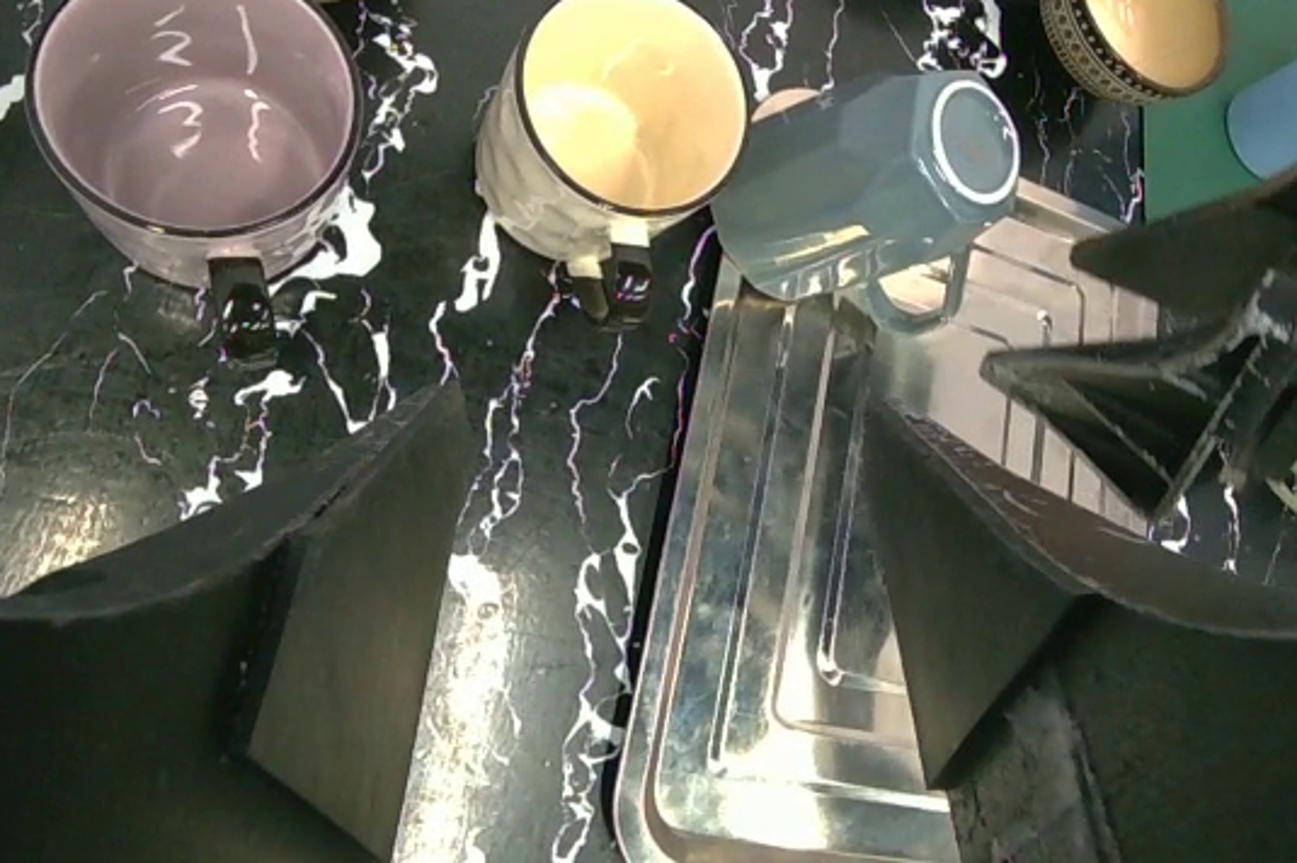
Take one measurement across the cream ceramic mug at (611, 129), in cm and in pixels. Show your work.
True span ≈ 11.2 cm
Opposite edges: (538, 253), (686, 5)
Apparent span = √((686 - 538)² + (253 - 5)²) = 289 px
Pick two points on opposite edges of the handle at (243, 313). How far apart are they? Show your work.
True span ≈ 3.4 cm
Opposite edges: (234, 258), (253, 368)
Apparent span = √((253 - 234)² + (368 - 258)²) = 112 px
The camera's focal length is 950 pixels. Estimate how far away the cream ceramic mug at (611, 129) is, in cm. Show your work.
Depth = focal length × true span / apparent span = 950 × 11.2 / 289 = 36.8 cm
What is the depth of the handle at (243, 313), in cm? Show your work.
Depth = focal length × true span / apparent span = 950 × 3.4 / 112 = 28.8 cm
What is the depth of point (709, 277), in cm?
42.4
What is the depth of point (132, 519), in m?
0.32
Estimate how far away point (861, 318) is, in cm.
45.0
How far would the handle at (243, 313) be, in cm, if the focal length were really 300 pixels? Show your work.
Depth = focal length × true span / apparent span = 300 × 3.4 / 112 = 9.1 cm
